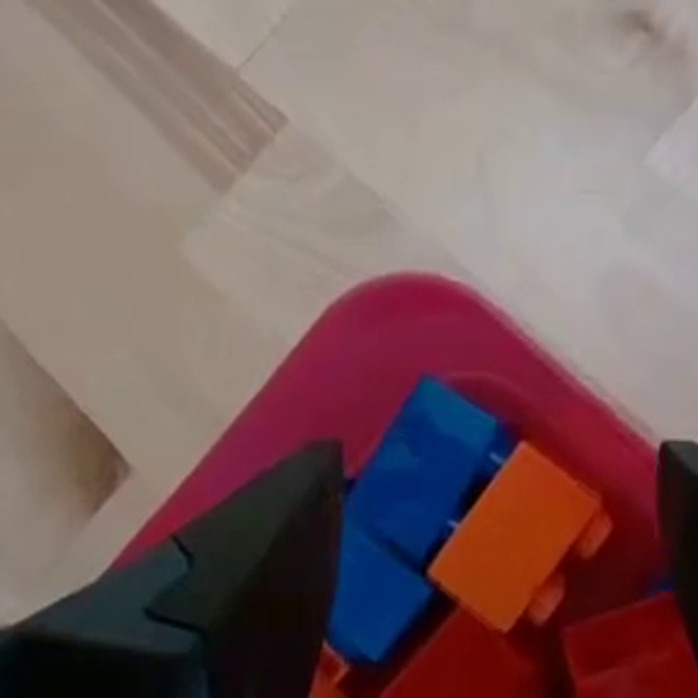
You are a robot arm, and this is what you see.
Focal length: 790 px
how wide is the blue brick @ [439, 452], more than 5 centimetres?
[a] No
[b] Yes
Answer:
a
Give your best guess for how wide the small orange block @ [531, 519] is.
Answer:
1.8 centimetres
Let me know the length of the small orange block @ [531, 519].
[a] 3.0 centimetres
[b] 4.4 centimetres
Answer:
a
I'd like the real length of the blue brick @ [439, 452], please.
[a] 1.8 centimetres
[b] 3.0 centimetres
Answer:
b
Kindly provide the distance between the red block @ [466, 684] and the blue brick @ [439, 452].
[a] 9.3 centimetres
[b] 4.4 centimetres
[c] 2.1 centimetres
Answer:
b
